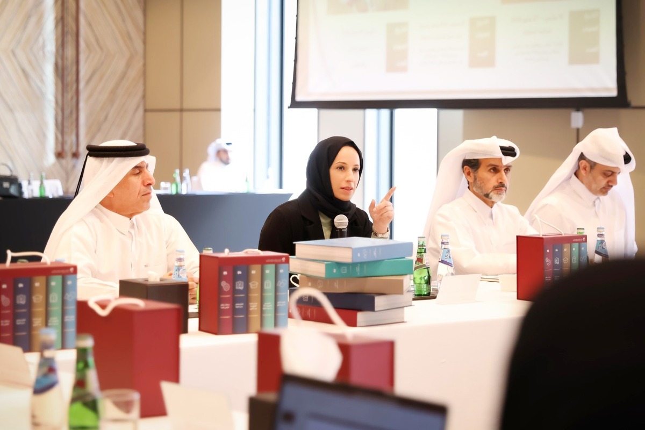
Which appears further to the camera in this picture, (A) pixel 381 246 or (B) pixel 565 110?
(B) pixel 565 110

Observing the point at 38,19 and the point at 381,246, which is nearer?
the point at 381,246

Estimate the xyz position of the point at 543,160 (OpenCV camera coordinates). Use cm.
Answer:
(189, -46, 673)

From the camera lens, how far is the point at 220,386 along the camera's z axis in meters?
2.14

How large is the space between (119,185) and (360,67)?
4.72m

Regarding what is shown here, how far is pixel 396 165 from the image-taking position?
8.38 meters

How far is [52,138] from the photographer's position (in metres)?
9.08

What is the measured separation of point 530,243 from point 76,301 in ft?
6.13

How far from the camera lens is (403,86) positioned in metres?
7.44

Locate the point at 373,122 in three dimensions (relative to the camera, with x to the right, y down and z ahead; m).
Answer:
(0.53, -0.97, 8.25)

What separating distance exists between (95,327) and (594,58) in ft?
17.7

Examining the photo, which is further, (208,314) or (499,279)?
(499,279)

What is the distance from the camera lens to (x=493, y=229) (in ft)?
14.8

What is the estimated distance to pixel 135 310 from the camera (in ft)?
5.45

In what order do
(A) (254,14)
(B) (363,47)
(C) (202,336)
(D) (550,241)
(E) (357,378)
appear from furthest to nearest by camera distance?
1. (A) (254,14)
2. (B) (363,47)
3. (D) (550,241)
4. (C) (202,336)
5. (E) (357,378)

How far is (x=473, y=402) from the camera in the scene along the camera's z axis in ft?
8.58

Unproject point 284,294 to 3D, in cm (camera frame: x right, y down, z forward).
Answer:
(-11, 23, 232)

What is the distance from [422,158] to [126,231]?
4989 mm

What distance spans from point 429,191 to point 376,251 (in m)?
5.74

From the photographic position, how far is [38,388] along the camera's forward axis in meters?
1.41

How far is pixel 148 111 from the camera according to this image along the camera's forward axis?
988 cm

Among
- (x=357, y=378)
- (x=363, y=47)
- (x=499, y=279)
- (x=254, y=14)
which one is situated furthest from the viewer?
(x=254, y=14)

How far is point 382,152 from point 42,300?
6.57 m
